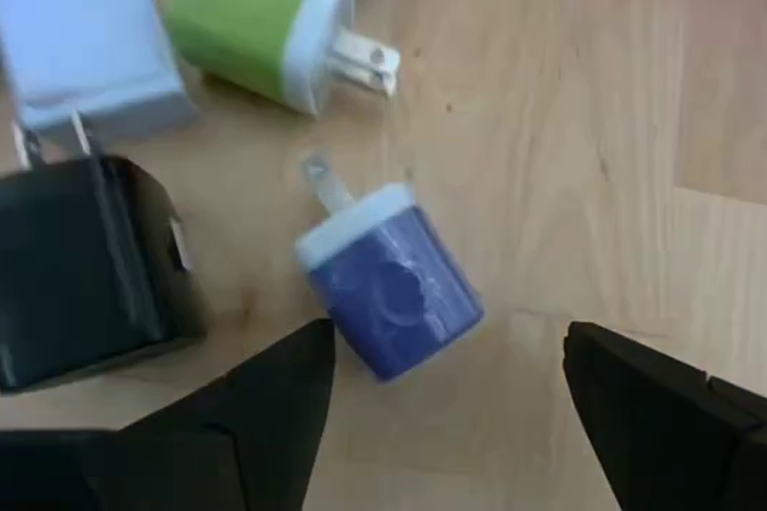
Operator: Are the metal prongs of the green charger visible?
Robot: Yes, they are visible.
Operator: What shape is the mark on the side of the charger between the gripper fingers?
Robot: Circle
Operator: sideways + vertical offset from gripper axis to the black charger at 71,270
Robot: Left: 0.070 metres, up: 0.025 metres
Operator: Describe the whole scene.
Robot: Several plug-in chargers lie on a light wood surface. A blue one with a pale end sits near the middle, with green, black and whitish ones toward the upper left. Two black gripper fingers reach in from the bottom.
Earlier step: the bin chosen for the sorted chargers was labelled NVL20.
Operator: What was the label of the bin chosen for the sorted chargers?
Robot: NVL20
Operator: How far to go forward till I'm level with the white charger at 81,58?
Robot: 0.017 metres
